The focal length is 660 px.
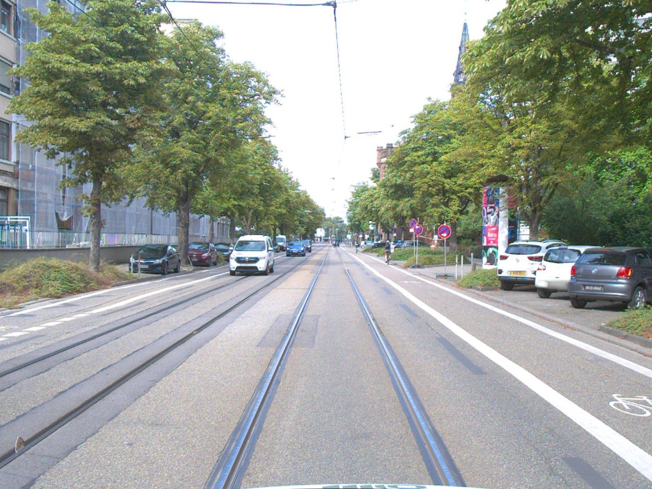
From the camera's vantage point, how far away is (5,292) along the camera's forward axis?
17708 mm

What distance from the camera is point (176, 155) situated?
111ft

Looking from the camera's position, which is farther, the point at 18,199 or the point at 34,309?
the point at 18,199

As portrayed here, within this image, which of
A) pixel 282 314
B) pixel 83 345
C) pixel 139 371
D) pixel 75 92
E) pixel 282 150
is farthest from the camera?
pixel 282 150

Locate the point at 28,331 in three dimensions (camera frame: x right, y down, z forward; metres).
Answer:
(-5.13, 1.43, 11.46)

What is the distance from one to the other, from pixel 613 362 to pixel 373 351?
321 centimetres

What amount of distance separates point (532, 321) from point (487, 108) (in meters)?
13.0

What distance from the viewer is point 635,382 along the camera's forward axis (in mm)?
7482

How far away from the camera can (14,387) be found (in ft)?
22.5

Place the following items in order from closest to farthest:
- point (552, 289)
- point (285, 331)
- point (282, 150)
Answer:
point (285, 331) → point (552, 289) → point (282, 150)

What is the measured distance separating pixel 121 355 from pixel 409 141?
37742 millimetres

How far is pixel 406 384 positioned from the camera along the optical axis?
7133mm

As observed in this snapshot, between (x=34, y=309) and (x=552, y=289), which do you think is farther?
(x=552, y=289)

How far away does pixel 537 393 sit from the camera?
6.74 m

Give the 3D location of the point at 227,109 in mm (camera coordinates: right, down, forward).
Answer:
(-5220, -6867, 35158)

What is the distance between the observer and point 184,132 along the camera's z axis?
34692mm

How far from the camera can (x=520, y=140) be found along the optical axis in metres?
23.4

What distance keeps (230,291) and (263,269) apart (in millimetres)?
10213

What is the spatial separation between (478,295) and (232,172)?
29553mm

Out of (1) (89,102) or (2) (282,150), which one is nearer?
(1) (89,102)

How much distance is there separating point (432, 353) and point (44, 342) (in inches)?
229

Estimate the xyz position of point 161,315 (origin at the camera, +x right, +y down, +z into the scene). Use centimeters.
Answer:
(-337, 138, 1352)

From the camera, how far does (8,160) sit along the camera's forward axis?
44906 millimetres
